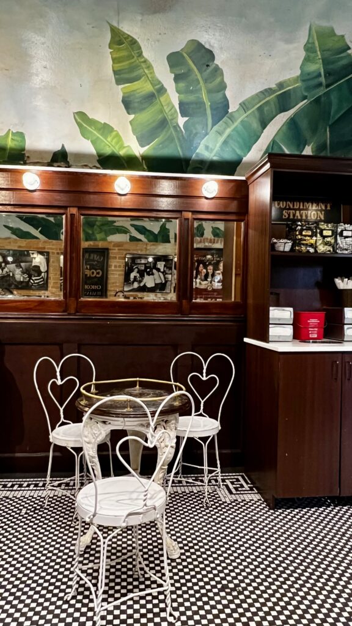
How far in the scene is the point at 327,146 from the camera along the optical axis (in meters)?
4.04

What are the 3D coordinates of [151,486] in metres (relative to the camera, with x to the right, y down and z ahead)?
(-0.13, 0.88, 2.28)

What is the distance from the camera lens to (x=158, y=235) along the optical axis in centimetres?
381

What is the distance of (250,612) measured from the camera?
2115 millimetres

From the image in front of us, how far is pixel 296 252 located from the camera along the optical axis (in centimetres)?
356

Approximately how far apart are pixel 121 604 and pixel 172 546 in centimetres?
48

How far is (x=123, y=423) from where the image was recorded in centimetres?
244

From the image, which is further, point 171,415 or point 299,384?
point 299,384

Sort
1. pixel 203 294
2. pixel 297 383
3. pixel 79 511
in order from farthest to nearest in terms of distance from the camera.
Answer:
pixel 203 294, pixel 297 383, pixel 79 511

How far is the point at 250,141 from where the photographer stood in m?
3.96

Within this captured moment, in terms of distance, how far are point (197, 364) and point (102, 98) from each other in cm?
234

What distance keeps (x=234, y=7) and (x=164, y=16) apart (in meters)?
0.55

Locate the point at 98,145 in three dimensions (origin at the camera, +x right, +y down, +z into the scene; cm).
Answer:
(-66, -141, 379)

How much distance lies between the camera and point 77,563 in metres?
2.25

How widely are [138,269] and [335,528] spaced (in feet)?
7.86

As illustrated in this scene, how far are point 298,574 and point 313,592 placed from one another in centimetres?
15

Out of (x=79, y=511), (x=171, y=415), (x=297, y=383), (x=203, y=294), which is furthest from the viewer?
(x=203, y=294)

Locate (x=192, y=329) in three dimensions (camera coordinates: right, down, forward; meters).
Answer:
(0.14, 0.14, 3.79)

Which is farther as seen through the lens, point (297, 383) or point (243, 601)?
point (297, 383)

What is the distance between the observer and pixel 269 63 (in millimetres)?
3729

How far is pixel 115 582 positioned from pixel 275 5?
415 centimetres

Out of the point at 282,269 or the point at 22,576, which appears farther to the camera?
the point at 282,269

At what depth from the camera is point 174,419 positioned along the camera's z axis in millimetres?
2555
